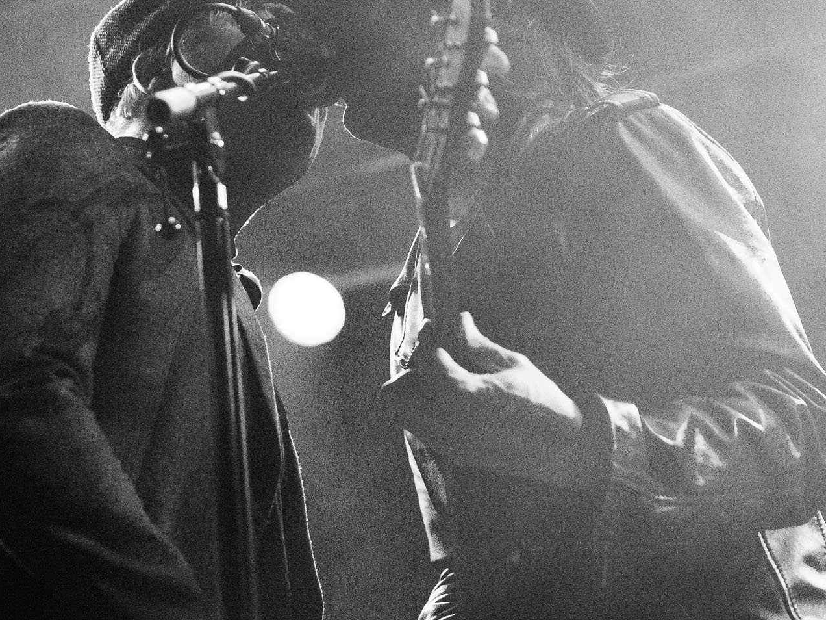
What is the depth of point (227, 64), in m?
2.756
